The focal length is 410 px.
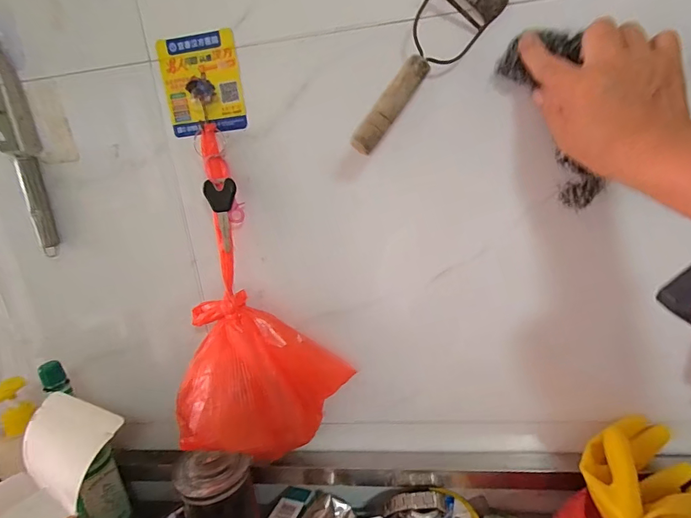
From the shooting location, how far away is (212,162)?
379 millimetres

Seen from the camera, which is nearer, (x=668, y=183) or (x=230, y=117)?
(x=668, y=183)

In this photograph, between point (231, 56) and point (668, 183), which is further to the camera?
point (231, 56)

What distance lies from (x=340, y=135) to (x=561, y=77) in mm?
180

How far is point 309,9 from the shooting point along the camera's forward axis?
0.353 meters

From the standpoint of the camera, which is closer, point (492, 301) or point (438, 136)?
point (438, 136)

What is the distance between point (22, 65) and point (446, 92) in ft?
1.321

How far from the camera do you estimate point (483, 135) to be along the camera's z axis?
1.195 ft

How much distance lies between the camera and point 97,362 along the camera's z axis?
1.637ft

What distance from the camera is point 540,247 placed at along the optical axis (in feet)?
1.258

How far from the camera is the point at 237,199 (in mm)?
392

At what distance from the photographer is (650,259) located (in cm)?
35.8

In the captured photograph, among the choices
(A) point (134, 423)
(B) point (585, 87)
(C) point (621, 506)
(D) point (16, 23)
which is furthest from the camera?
(A) point (134, 423)

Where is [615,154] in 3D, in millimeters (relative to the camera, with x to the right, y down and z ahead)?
(182, -71, 278)

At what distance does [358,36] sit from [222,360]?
1.044ft

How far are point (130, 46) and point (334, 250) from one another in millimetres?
270

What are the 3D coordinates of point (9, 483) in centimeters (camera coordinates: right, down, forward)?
(-28.6, 19.1, 33.6)

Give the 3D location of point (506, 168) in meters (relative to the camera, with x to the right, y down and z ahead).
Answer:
(0.144, -0.081, 0.368)

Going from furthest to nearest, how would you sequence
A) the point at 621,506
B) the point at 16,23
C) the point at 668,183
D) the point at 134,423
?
the point at 134,423 → the point at 16,23 → the point at 621,506 → the point at 668,183

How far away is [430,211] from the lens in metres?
0.392

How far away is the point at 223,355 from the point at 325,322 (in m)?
0.110

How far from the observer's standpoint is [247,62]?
36.2 centimetres

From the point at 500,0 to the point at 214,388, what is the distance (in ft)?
1.342
